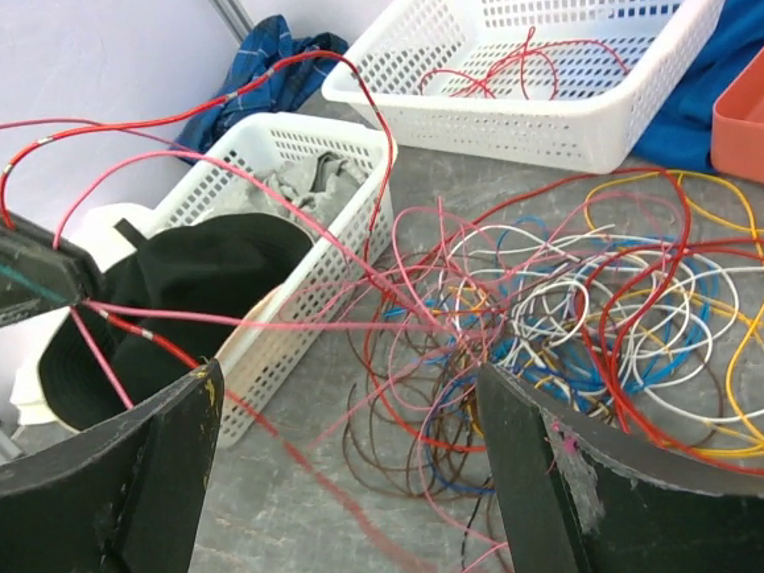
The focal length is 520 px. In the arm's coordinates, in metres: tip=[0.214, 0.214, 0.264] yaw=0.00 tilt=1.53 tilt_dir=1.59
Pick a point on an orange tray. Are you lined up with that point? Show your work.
Orange tray: at (747, 110)
Spot straight below the gripper: (527, 554)
Offset right in the image: about 0.242 m
Offset up in the image: about 0.294 m
Image right, in the arm's axes = (cos(yaw), sin(yaw)) = (cos(0.00), sin(0.00)) = (1.000, 0.000)
Image up, in the arm's axes = (-sin(yaw), cos(yaw)) = (0.000, 1.000)
Move = offset right * image right + offset up * image up = 0.242 * (1.000, 0.000) + 0.294 * (0.000, 1.000) = (0.242, 0.294) m
New position = tip + move = (0.214, 0.214) + (0.242, 0.294) = (0.456, 0.508) m
Distance to move = sqrt(0.242^2 + 0.294^2) = 0.381 m
Lined up (within 0.02 m)? 0.381 >= 0.02, so no
